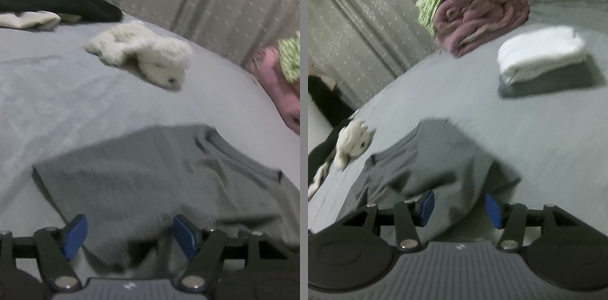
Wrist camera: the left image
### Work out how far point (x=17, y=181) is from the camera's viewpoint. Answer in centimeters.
18.2 centimeters.

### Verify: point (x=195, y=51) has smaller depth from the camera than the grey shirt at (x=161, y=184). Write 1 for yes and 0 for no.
0

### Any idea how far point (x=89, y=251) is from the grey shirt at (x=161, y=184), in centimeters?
9.8 centimeters.

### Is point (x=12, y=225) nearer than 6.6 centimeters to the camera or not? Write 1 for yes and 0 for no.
0

